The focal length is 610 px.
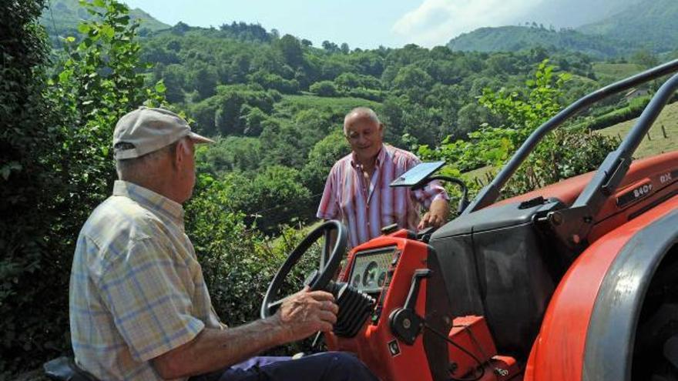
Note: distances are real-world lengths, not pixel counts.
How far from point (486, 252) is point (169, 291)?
131 centimetres

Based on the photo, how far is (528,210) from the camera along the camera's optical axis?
8.27ft

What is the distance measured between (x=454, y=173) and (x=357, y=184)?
2756mm

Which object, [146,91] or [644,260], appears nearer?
[644,260]

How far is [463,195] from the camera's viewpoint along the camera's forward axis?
352 centimetres

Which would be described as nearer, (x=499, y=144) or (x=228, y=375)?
(x=228, y=375)

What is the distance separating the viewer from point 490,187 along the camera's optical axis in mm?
3311

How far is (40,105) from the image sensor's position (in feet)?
14.1

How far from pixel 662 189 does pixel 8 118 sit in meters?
3.96

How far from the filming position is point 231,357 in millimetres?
2082

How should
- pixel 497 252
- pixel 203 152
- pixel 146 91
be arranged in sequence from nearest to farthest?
pixel 497 252
pixel 146 91
pixel 203 152

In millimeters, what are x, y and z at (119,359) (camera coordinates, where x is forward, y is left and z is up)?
(2035, 729, -564)

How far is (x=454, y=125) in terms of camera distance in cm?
4656

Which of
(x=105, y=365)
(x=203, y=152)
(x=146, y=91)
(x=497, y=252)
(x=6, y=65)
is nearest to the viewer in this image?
(x=105, y=365)

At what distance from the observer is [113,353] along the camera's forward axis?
2031mm

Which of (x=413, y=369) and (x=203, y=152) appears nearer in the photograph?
(x=413, y=369)

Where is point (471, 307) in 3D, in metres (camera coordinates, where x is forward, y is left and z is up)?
(2.66, -0.57, -0.51)

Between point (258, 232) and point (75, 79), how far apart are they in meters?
2.16

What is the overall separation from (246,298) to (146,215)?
2.84m

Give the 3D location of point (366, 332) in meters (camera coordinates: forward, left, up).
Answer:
(2.30, -0.10, -0.54)

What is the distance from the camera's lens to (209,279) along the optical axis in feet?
15.7

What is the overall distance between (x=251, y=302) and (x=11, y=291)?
5.50ft

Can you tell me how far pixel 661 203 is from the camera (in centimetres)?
275
